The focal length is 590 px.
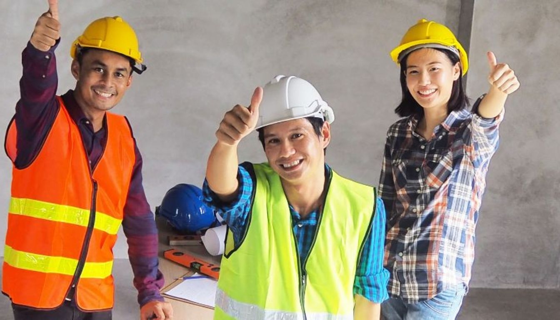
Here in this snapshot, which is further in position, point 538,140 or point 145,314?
point 538,140

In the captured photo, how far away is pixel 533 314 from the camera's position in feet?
14.3

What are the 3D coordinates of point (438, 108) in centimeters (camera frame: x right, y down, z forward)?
(59, -19, 219)

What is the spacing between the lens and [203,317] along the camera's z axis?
7.63 ft

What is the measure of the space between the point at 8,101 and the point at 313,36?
240 centimetres

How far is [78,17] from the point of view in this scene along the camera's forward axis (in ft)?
14.6

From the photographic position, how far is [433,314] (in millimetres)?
2064

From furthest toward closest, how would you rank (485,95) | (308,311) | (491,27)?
(491,27) → (485,95) → (308,311)

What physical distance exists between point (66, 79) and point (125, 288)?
1.64 m

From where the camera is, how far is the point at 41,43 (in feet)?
5.59

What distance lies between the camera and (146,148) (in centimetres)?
468

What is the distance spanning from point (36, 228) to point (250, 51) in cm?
300

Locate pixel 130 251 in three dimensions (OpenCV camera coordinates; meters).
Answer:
(-0.54, 0.33, 2.13)

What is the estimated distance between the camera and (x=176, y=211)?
3064mm

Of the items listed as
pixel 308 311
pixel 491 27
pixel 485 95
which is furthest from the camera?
pixel 491 27

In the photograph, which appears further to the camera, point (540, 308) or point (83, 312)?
point (540, 308)

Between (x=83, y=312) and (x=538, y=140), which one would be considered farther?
(x=538, y=140)

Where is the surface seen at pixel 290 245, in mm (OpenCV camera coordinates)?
(29, 235, 1627)

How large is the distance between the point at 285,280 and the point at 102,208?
2.32 ft

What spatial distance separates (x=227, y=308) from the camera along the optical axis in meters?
1.65

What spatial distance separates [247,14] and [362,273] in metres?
3.27

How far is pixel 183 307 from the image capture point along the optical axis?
91.7 inches

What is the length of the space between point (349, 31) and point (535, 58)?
4.65ft
